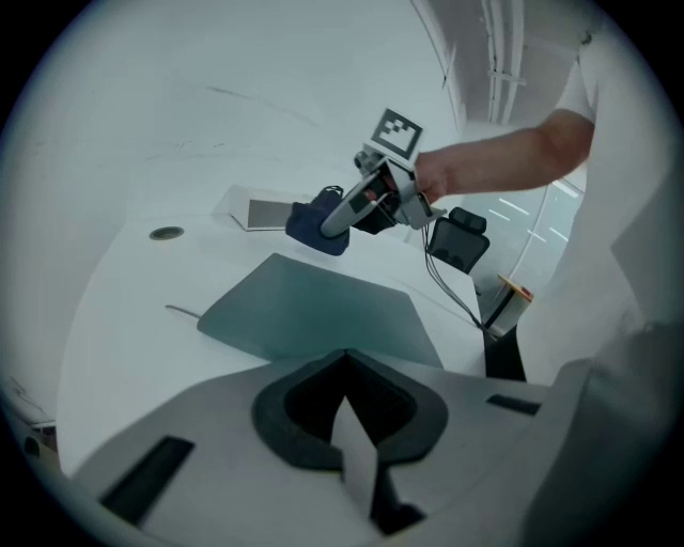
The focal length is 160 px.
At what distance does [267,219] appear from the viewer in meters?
0.326

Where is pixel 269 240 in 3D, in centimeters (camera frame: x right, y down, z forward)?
(-14.5, -6.1, 29.6)

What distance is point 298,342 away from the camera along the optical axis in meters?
0.118

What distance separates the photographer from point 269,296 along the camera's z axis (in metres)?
0.150

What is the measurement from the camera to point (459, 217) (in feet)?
4.120

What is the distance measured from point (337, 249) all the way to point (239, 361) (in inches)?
6.93

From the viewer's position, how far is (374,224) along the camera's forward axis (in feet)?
0.849

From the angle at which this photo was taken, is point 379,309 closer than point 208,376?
No

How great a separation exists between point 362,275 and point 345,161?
1.684ft

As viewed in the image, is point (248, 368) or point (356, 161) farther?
point (356, 161)

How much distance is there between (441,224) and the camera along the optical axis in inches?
53.05

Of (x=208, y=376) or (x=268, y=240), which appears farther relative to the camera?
(x=268, y=240)

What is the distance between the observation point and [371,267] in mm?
322

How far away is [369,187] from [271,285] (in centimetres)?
16.5

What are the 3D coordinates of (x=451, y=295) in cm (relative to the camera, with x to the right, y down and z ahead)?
(24.1, 5.3, 32.0)

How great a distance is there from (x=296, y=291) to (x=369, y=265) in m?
0.192

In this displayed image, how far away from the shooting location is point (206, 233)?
0.808 ft

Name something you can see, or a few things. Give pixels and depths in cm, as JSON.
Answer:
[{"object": "notebook", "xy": [320, 314], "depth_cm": 15.1}, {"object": "cloth", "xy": [317, 227], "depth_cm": 21.2}]
